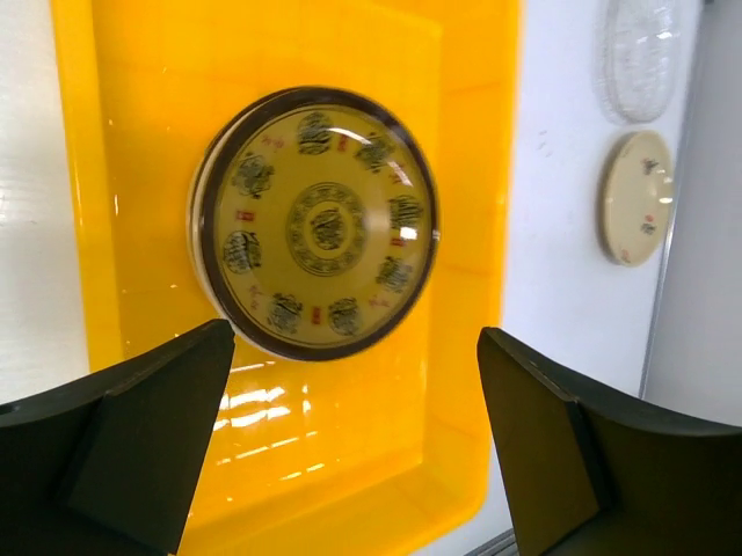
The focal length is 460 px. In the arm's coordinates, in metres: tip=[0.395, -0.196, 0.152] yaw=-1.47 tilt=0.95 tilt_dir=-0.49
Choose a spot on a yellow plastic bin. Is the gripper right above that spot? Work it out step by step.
Yellow plastic bin: at (356, 454)
Where the gripper would land: (234, 290)
Error right in the picture ≈ 0.101 m
Error up in the picture ≈ -0.137 m
Picture right, in the arm's axes = (cos(yaw), sin(yaw)) = (cos(-1.47), sin(-1.47)) = (0.101, -0.995)
Picture up, in the arm's axes = (-sin(yaw), cos(yaw)) = (0.995, 0.101)
Move = error right × picture right + error up × picture up = 0.101 × (0.101, -0.995) + (-0.137) × (0.995, 0.101) = (-0.126, -0.114) m
Goal = tip + move = (0.395, -0.196) + (-0.126, -0.114) = (0.269, -0.310) m
Distance to move = √((-0.126)² + (-0.114)²) = 0.170 m
Lined up (within 0.02 m)? 0.170 ≥ 0.02, so no
